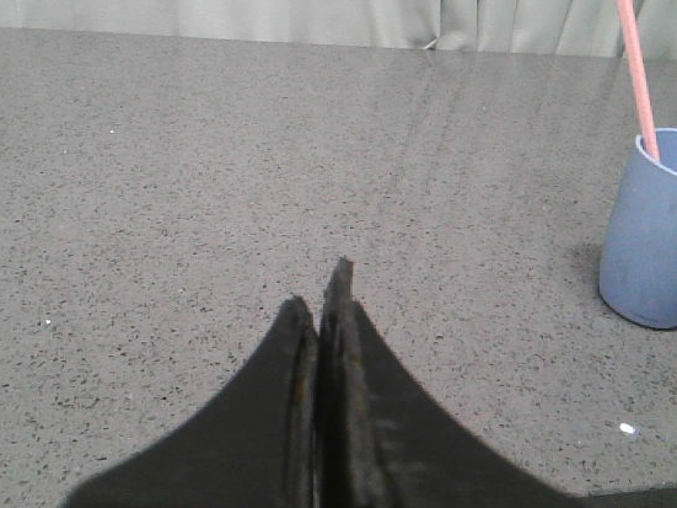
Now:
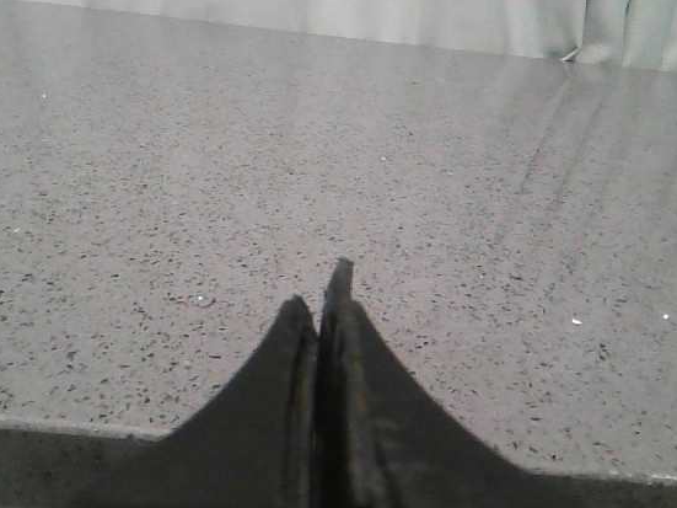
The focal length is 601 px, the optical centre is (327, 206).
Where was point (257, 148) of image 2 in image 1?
[132, 204]
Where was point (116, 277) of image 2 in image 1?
[5, 383]
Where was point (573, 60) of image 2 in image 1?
[434, 48]
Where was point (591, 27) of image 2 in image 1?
[447, 17]
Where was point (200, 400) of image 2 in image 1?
hidden
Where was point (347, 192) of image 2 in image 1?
[216, 249]
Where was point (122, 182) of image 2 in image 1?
[1, 268]
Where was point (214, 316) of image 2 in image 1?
[97, 412]
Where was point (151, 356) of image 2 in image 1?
[44, 463]
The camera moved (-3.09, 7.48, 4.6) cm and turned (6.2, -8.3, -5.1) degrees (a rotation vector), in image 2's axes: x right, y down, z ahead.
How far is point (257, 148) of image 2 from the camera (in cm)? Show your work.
Match in image 1: (132, 204)
Lens distortion: small
Without the rotation = (132, 204) rotated by (-6.2, 8.3, 5.1) degrees = (222, 255)
Parallax in y = 255 - 148 = 107 px
Pixels from centre = 255 - 206 = 49 px
Depth = (focal length · move down - pixels from centre · move ahead) / parallax = (601 · 7.48 - 49 · 4.6) / 107 = (4495.48 - 225.4) / 107 = 4270.08 / 107 = 39.9 cm
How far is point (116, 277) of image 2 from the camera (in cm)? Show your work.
Match in image 1: (5, 383)
Lens distortion: small
Without the rotation = (5, 383) rotated by (-6.2, 8.3, 5.1) degrees = (84, 417)
Parallax in y = 417 - 277 = 140 px
Pixels from centre = 417 - 206 = 211 px
Depth = (focal length · move down - pixels from centre · move ahead) / parallax = (601 · 7.48 - 211 · 4.6) / 140 = (4495.48 - 970.6) / 140 = 3524.88 / 140 = 25.2 cm
